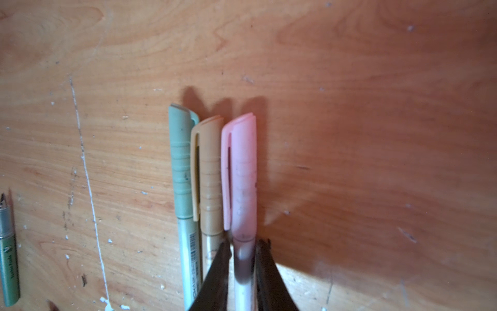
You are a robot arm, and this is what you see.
Q1. Vertically, in the gripper's view, how far is the pen at (239, 137) from the jaws' center line?
A) down by 2.2 inches
B) up by 2.2 inches
A1. B

Q2. How far does the arm still need to advance before the fingertips are even with the pen at (239, 137)?
A) 1.0 inches
B) 0.5 inches
A2. B

